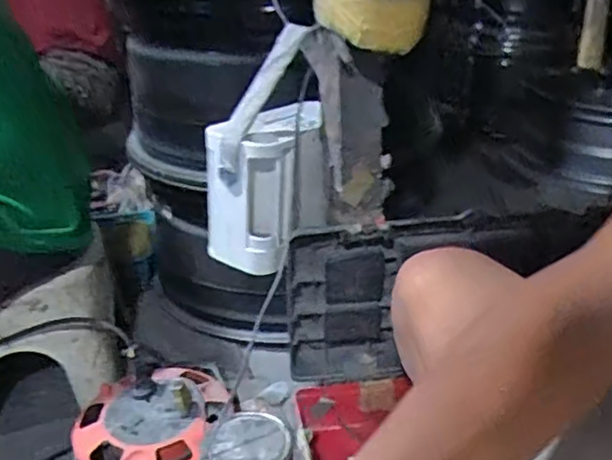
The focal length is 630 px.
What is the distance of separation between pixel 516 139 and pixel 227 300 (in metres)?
0.693

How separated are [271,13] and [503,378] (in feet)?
2.044

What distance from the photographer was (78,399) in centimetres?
88.5

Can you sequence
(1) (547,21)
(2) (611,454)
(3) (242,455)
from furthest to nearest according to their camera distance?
1. (1) (547,21)
2. (3) (242,455)
3. (2) (611,454)

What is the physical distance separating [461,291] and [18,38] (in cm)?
66.1

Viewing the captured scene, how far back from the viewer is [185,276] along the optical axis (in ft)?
3.499

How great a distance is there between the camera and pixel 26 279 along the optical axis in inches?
31.05

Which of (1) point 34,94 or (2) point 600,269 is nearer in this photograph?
(2) point 600,269

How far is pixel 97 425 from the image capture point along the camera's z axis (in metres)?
0.781

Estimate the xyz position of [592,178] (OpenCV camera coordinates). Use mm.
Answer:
(567, -101, 1252)

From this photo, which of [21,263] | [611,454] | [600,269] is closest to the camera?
[600,269]

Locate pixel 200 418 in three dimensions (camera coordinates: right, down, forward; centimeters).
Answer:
(-13.1, 23.4, 78.6)

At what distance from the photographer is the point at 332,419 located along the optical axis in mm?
757

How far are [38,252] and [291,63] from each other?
1.230 ft

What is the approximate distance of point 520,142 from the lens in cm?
131.0

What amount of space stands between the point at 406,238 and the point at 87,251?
42.2 centimetres

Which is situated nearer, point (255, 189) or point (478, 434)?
point (478, 434)

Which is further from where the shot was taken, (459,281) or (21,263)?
(21,263)

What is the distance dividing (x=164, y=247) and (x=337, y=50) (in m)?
0.592

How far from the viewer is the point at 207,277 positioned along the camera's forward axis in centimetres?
103.5

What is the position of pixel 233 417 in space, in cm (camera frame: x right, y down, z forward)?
(-8.3, 21.4, 72.6)

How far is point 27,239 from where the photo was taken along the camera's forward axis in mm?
733

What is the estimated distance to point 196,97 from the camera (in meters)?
0.907
